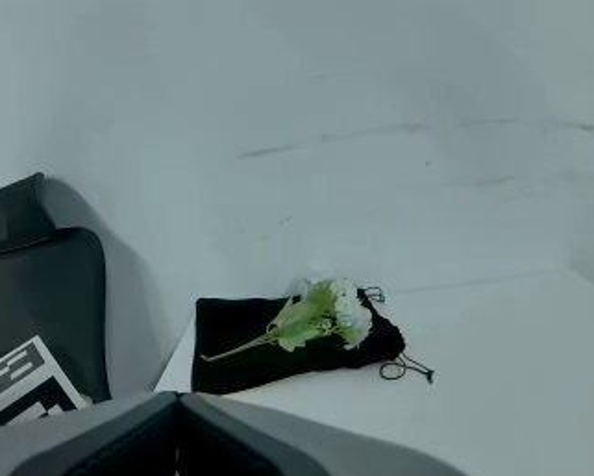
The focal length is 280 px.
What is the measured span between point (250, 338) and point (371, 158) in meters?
0.38

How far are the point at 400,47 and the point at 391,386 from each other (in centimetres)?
53.5

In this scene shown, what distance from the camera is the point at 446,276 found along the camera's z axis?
60.1 centimetres

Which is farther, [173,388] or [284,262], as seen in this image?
[284,262]

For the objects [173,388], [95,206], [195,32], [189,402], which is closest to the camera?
[189,402]

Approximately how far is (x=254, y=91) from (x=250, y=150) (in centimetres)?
10.7

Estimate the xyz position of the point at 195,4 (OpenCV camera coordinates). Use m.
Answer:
(-0.146, -0.435, 0.414)

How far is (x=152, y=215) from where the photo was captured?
528 mm

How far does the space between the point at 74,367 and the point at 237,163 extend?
0.61 meters

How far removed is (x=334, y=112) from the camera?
0.50 meters

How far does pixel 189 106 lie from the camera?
0.47 meters

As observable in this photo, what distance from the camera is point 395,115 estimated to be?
50.6cm

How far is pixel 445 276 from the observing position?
0.60 metres

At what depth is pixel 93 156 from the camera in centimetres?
48.0

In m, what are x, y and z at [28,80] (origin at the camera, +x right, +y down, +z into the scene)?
(-0.578, -0.400, 0.403)

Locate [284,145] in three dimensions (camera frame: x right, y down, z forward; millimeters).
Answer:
(-18, -167, 509)

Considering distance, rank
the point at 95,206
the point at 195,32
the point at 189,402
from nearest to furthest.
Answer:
the point at 189,402
the point at 195,32
the point at 95,206

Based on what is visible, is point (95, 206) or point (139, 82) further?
point (95, 206)

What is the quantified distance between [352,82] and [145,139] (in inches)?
15.78

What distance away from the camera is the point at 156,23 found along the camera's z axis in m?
0.42

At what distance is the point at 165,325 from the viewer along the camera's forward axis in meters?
0.60

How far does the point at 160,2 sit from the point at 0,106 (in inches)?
19.45

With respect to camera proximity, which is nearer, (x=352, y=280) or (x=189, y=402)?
(x=189, y=402)
